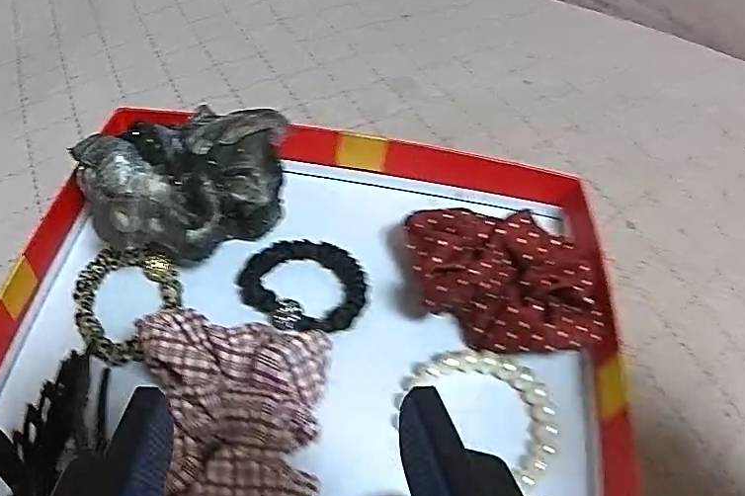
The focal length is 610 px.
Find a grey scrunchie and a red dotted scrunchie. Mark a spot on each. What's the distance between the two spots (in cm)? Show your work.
Grey scrunchie: pixel (184, 190), depth ~ 26.5 cm
Red dotted scrunchie: pixel (512, 278), depth ~ 27.0 cm
Offset across the image ~ 15.5 cm
Depth offset = 27.0 - 26.5 = 0.5 cm
Total distance = sqrt(offset across the image**2 + depth offset**2) = sqrt(15.5**2 + 0.5**2) = 15.5 cm
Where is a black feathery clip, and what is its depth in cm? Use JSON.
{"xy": [49, 444], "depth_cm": 19.3}
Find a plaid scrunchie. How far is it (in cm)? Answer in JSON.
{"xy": [238, 417], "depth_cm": 20.7}
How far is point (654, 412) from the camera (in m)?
0.243
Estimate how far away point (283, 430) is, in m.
0.210
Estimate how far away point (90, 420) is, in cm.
21.5
